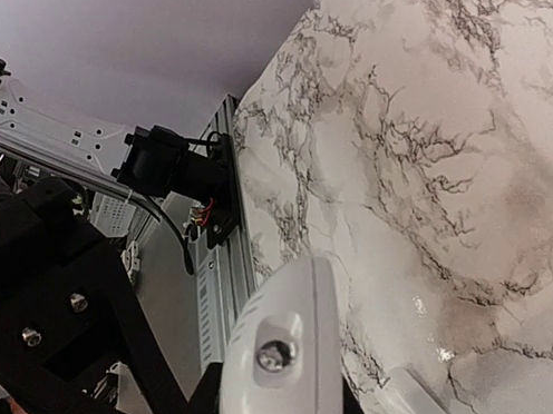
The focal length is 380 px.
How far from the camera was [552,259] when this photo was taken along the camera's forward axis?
15.7cm

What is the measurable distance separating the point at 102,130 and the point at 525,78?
0.43 m

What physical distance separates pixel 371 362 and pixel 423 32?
263 mm

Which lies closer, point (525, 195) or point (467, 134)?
point (525, 195)

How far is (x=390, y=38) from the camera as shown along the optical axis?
0.33m

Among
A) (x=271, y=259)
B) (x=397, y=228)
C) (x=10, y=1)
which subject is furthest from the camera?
(x=10, y=1)

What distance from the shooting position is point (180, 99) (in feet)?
2.23

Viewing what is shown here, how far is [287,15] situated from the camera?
0.58 metres

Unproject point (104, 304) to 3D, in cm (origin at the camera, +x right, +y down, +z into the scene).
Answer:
(-6.0, 3.5, 12.3)

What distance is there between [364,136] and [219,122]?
41.0 cm

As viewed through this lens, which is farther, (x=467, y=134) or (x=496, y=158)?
(x=467, y=134)

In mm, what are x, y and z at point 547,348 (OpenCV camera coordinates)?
(129, 69, 144)

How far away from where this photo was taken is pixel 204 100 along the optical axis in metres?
0.69

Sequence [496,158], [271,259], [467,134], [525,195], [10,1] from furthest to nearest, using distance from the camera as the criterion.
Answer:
[10,1] → [271,259] → [467,134] → [496,158] → [525,195]

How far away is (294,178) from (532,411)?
30.2 centimetres

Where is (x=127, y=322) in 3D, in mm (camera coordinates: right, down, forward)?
(-50, 40, 120)

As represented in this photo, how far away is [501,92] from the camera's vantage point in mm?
210

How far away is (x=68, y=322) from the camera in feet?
0.37

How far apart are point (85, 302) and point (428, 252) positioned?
0.19m

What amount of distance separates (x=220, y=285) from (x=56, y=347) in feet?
1.10

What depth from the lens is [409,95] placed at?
28.4cm

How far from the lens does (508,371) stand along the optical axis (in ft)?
0.51

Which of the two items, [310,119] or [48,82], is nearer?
[310,119]
